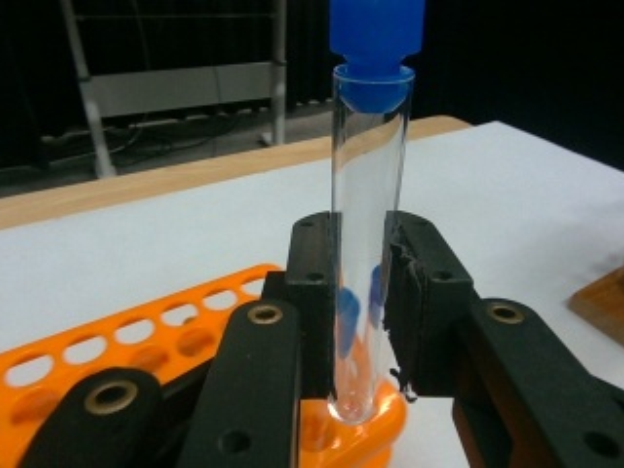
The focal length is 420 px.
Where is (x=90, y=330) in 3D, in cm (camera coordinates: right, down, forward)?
(-10.7, 4.7, 20.6)

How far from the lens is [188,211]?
388 millimetres

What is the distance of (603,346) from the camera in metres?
0.28

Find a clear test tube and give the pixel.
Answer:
[371,195]

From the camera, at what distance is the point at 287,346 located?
6.3 centimetres

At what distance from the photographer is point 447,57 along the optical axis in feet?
4.35

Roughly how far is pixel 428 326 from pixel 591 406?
28 mm

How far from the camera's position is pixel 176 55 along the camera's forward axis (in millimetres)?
1884

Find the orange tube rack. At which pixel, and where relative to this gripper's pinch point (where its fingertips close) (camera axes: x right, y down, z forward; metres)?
(53,375), offset (-0.124, 0.054, 0.071)

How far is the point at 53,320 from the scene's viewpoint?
0.894 ft

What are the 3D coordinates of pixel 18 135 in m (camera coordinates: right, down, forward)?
(-1.000, -0.336, 1.452)

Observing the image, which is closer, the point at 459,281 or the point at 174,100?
the point at 459,281

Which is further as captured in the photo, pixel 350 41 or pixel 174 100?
pixel 174 100

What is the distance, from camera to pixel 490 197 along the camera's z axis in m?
0.45

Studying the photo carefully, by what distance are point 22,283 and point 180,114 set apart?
2.06 meters

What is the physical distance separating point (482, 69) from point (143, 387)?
4.488 feet

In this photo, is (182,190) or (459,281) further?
(182,190)

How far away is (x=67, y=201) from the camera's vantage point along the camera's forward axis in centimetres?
42.2

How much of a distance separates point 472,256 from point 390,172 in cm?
31.6
